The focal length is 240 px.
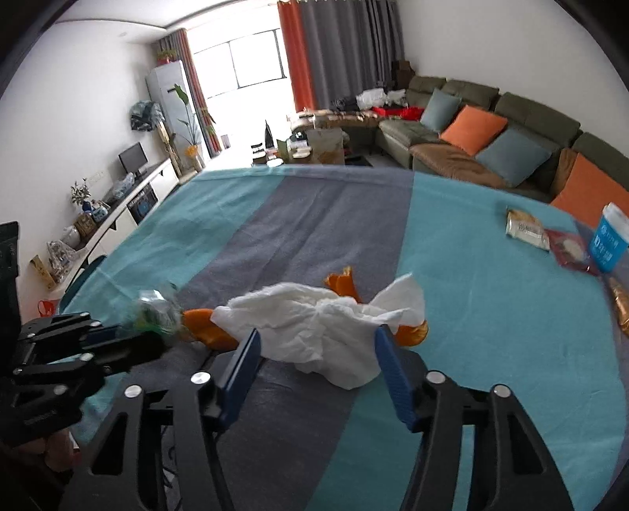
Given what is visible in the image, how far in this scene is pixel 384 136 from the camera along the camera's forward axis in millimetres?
1769

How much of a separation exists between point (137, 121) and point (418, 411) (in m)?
3.402

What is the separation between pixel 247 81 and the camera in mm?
3146

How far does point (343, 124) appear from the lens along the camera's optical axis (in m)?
1.898

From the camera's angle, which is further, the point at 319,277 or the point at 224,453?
the point at 319,277

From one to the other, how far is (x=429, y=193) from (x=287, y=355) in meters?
0.237

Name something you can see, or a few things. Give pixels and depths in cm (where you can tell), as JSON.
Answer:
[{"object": "green sofa", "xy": [538, 118]}, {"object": "blue cup", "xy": [609, 240]}, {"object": "crumpled white tissue", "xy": [326, 318], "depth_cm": 11.5}, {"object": "table", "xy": [275, 220], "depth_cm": 24.7}]

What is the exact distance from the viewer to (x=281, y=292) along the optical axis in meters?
0.129

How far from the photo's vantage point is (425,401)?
0.067 metres

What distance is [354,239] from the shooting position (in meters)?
0.215

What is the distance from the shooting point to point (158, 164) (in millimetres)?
2227

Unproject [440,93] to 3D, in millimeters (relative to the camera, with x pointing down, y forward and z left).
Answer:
(-1543, 1450, -1060)

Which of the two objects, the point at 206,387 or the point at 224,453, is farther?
the point at 224,453

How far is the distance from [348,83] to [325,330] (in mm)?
3740

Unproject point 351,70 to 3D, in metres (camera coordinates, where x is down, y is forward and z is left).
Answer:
(-2.844, 2.497, -0.488)

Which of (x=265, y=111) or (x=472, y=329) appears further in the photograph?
(x=265, y=111)

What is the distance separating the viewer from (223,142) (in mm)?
3260

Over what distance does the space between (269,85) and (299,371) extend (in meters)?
4.618
